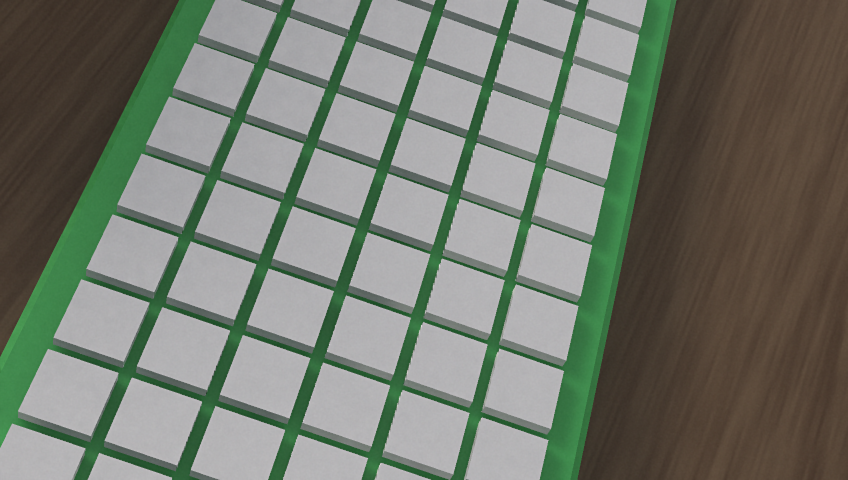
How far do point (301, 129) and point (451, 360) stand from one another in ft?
0.235

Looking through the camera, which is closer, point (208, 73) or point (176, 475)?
point (176, 475)

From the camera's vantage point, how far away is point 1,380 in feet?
1.022

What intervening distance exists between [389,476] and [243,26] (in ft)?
0.421

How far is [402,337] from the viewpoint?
1.106 ft

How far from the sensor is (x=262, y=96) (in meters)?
0.366

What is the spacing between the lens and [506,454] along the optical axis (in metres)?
0.327

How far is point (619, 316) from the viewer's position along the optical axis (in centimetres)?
37.6

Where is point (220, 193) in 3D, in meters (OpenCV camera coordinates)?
(-0.048, -0.011, 0.347)

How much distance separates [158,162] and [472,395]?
93mm

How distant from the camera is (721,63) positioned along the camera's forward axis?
0.435 meters

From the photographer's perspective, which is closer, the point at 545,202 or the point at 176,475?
the point at 176,475

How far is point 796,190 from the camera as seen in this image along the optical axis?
0.414 m

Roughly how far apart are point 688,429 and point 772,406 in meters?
0.025

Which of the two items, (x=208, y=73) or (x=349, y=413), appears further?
(x=208, y=73)

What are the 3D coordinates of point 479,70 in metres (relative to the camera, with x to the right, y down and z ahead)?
(0.015, -0.045, 0.388)

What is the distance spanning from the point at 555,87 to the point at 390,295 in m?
0.084

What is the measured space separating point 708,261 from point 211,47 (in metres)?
0.143

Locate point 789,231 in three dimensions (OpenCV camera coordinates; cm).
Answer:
(10.1, -0.2, 40.5)

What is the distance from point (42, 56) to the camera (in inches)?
14.90

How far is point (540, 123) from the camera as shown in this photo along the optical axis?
0.383m
